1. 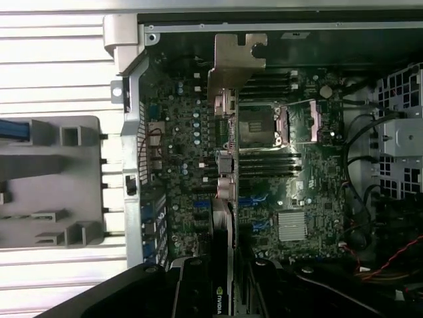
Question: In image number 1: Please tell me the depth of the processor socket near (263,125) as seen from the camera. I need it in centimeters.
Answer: 41.1 cm

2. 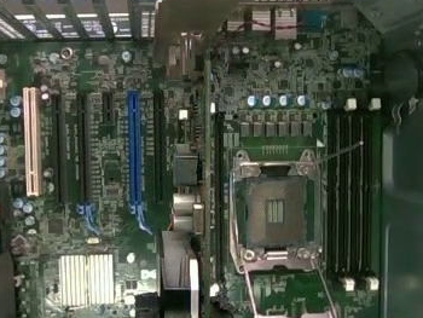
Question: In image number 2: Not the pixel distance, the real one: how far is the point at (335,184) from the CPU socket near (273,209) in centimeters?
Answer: 5.6 cm

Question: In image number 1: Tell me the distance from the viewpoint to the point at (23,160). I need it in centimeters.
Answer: 33.4 cm

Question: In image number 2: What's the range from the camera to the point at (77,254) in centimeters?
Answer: 38.2 cm

